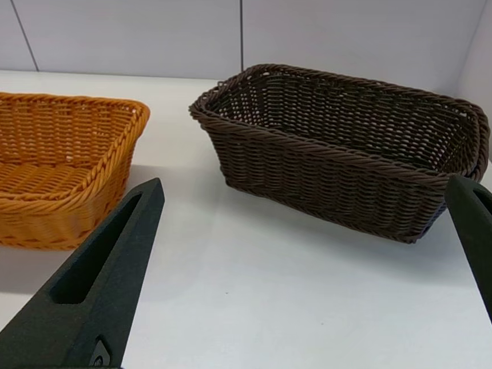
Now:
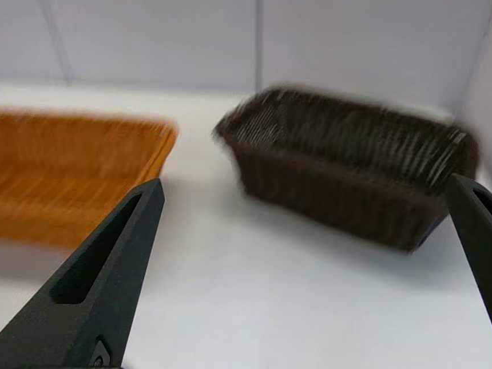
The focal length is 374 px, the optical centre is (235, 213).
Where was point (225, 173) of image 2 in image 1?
[204, 160]
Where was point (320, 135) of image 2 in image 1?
[309, 116]
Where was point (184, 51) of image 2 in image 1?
[159, 29]
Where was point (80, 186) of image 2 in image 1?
[42, 174]
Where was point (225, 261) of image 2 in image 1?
[206, 256]
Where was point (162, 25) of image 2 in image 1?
[134, 0]
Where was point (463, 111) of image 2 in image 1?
[457, 92]
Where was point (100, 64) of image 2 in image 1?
[67, 45]
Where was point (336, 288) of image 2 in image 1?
[332, 283]
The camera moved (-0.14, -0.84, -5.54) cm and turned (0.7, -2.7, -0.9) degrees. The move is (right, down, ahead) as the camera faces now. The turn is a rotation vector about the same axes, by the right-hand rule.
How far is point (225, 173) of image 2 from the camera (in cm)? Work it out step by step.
In image 1: (204, 160)
Lens distortion: small
Without the rotation = (204, 160) rotated by (-0.7, 2.7, 0.9) degrees = (223, 164)
Disparity in y = 164 - 173 = -9 px, too small to triangulate
Depth by eye ≈ 58.8 cm
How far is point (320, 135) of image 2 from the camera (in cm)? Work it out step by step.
In image 1: (309, 116)
Lens distortion: small
Without the rotation = (309, 116) rotated by (-0.7, 2.7, 0.9) degrees = (329, 121)
Disparity in y = 121 - 135 = -14 px
Pixels from centre = 121 - 213 = -92 px
Depth = (focal length * move down - pixels from centre * move ahead) / disparity = (374 * (-0.84) - (-92) * (-5.54)) / (-14) = (-314.16 - 509.68) / (-14) = -823.84 / (-14) = 58.8 cm
